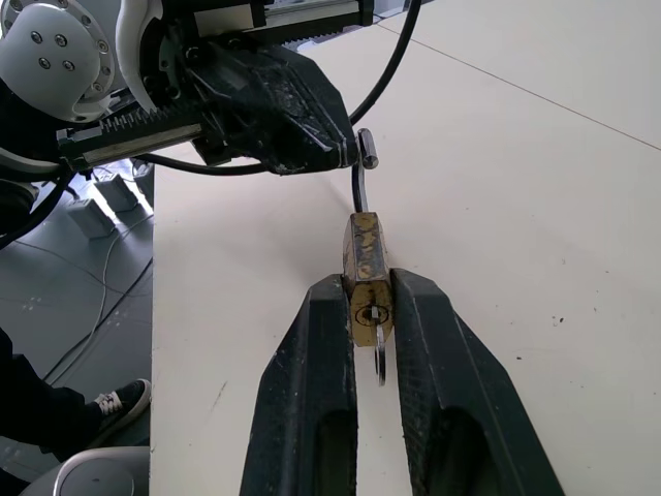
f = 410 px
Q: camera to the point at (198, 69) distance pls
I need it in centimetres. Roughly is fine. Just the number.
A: 13
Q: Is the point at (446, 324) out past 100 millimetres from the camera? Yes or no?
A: no
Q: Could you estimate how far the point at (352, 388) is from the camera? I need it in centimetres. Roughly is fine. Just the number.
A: 6
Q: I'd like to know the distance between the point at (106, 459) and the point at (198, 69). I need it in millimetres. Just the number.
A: 409
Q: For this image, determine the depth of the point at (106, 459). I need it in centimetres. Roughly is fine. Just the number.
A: 39
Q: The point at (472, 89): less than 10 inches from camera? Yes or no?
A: no
